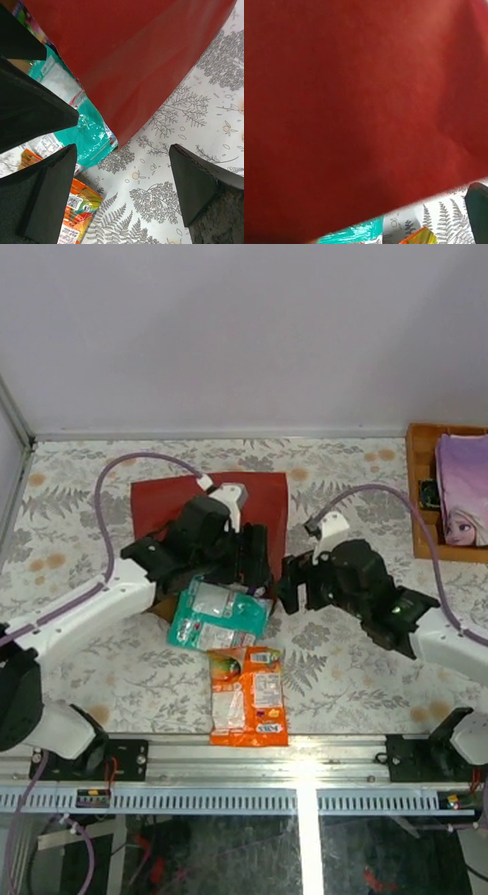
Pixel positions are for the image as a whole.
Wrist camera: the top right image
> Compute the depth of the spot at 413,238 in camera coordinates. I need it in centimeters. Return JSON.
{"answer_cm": 27.7}
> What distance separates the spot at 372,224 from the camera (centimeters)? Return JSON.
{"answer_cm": 25.8}
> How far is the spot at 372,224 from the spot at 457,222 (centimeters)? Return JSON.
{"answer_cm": 10.9}
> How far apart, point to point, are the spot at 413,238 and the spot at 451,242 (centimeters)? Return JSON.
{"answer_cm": 6.4}
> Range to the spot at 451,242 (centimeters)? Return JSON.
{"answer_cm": 31.5}
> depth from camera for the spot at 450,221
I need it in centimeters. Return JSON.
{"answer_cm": 31.4}
